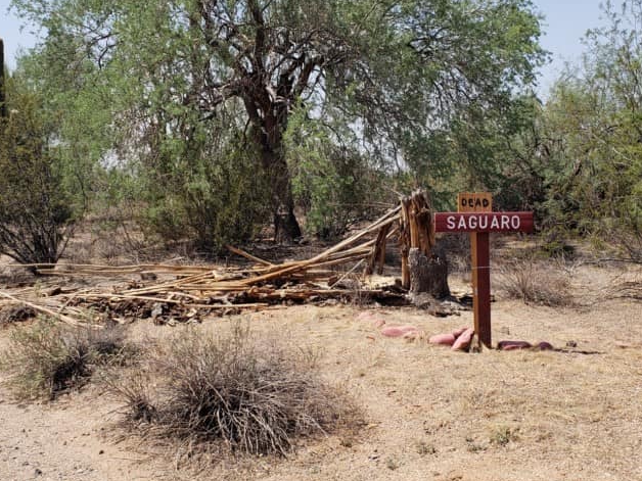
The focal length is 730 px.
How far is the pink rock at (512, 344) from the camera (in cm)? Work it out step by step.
Edge pixels: (496, 345), (531, 345)
Actual size ≈ 33.3 cm
Size in pixels = 531 − 496 = 35 px
Distance = focal length × actual size ÷ size in pixels = 730 × 33.3 ÷ 35 = 694.5 cm
